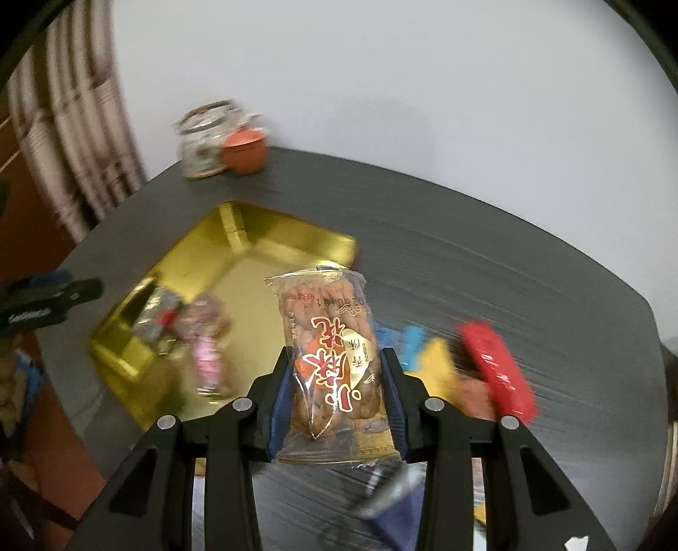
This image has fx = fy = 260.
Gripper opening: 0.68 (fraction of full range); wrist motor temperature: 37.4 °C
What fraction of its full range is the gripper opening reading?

The gripper opening reads 0.68 of its full range.

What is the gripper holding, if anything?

A clear packet of brown snacks

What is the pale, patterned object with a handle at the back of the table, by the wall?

It looks like a teapot.

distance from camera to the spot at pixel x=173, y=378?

approx. 19.7 cm

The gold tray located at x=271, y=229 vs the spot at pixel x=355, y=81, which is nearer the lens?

the gold tray located at x=271, y=229

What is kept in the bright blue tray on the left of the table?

The tray on the left is gold, not blue, and it holds a few small wrapped items.

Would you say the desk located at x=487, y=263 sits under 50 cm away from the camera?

yes

